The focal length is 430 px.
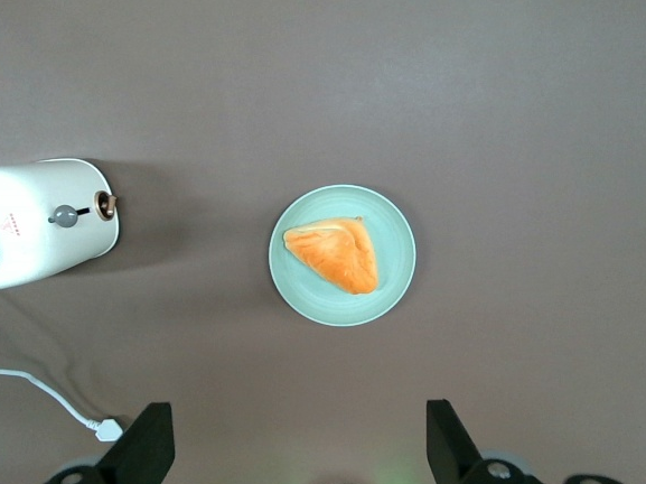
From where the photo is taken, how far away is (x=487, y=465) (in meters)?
0.095

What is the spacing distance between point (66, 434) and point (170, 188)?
0.441 meters

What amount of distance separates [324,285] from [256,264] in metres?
0.100

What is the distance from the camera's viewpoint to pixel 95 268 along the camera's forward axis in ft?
2.049

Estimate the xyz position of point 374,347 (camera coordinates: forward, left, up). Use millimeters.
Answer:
(638, -77, -157)

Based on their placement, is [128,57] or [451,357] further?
[451,357]

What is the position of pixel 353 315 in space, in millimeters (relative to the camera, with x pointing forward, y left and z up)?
(610, -43, -104)

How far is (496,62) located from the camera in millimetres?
548

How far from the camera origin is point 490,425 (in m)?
0.661

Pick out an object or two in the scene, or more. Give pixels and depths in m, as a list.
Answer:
- toaster button (67, 214): 0.458 m

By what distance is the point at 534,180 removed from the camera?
0.578m

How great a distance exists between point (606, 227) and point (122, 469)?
661mm

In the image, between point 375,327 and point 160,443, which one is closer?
point 160,443

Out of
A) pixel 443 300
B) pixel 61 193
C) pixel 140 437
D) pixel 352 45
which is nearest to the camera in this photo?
pixel 140 437

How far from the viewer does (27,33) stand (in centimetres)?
55.9

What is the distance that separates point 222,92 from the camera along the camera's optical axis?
56.7 cm

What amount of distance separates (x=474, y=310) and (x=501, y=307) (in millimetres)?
39

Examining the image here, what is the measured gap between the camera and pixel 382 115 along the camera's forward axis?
1.858 ft
